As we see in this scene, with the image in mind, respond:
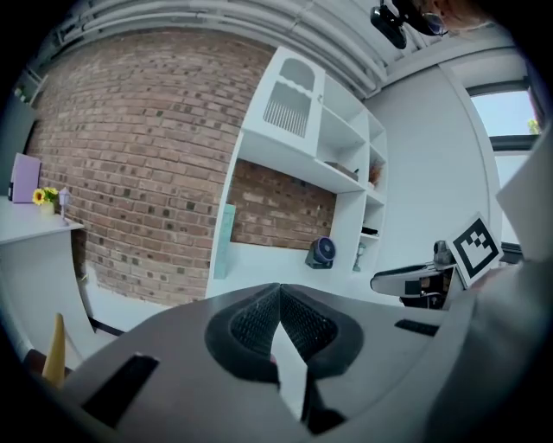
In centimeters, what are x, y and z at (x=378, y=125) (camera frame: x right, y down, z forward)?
(79.8, -74.4, 74.4)

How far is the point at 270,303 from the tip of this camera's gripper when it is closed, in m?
0.027

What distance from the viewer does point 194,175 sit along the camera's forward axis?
1.920 ft

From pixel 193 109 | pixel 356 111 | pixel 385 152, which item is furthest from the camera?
pixel 385 152

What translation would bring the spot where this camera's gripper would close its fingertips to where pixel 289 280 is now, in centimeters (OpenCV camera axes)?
(4.0, 20.0, 39.4)

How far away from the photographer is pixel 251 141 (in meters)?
0.446

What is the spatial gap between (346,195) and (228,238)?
749mm

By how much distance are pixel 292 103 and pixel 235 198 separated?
531mm

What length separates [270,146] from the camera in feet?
1.535

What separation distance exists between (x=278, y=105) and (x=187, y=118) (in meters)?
0.523

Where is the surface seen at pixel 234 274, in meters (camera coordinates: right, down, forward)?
(-0.162, 0.209, 0.453)

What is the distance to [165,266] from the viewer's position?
547 millimetres

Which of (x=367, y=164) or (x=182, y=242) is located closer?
(x=182, y=242)

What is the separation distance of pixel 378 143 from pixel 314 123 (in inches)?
31.19

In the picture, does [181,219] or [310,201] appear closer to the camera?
[181,219]

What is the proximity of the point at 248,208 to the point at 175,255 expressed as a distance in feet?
1.544

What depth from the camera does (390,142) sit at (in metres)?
0.753

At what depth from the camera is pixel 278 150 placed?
48.3 cm

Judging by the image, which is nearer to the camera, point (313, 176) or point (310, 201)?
point (313, 176)

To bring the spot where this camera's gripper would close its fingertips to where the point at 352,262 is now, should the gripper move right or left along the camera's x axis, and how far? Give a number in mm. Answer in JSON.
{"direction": "right", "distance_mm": 414}

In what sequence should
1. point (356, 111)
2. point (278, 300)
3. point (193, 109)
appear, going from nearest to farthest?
point (278, 300) < point (193, 109) < point (356, 111)

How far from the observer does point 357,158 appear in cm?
71.9

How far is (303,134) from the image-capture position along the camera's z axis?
466 millimetres

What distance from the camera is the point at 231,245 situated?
2.021 feet

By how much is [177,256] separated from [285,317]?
73.1 centimetres

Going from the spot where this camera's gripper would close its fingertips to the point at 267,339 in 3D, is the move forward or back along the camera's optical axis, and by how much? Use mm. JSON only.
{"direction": "back", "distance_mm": 31}

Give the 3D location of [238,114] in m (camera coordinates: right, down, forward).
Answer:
(-0.234, -0.623, 0.641)
